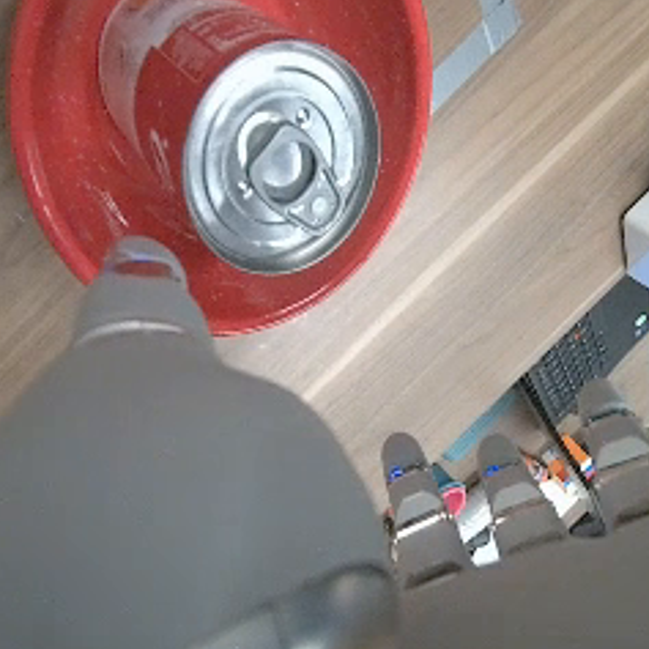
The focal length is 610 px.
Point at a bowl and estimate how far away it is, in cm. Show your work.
Pixel: (368, 1)
Edge pixels: (9, 101), (428, 101)
Size in pixels = 428 − 9 = 419 px
Actual size ≈ 15.6 cm
Depth = focal length × actual size ÷ size in pixels = 610 × 15.6 ÷ 419 = 22.7 cm
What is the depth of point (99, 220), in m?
0.237
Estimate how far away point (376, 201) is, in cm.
28.7
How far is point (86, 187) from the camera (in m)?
0.237
